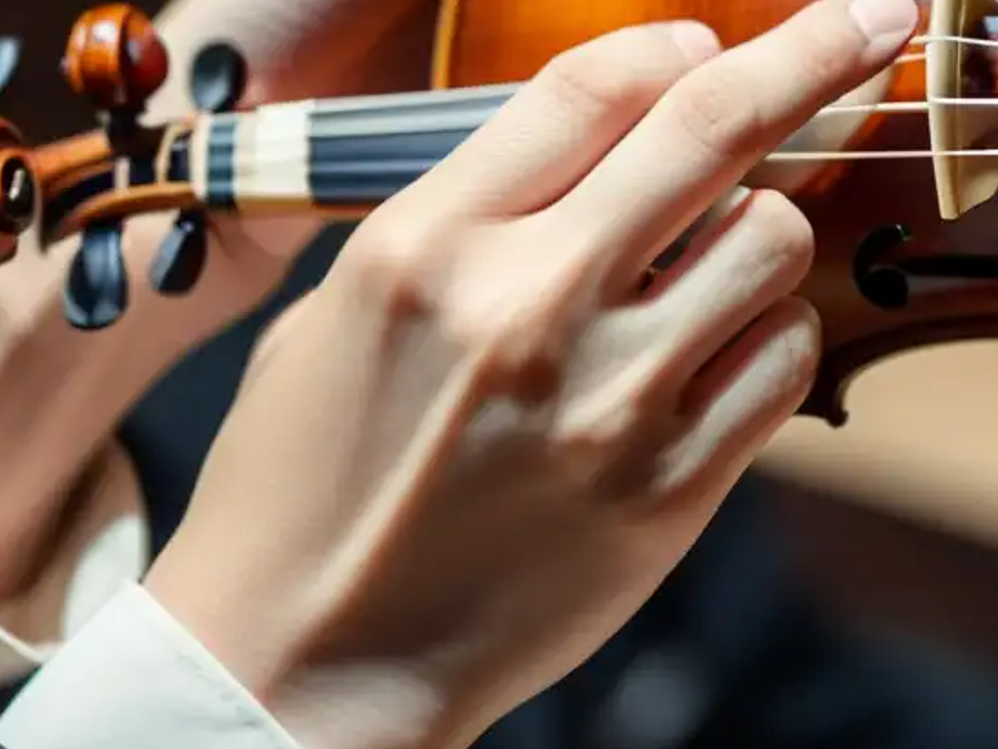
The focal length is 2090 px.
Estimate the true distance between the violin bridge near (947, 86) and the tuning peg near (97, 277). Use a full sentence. The distance from the violin bridge near (947, 86) to the tuning peg near (97, 277) is 178 millimetres.
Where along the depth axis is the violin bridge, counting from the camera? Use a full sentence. Relative to the camera, the violin bridge sits at a depth of 360 millimetres.
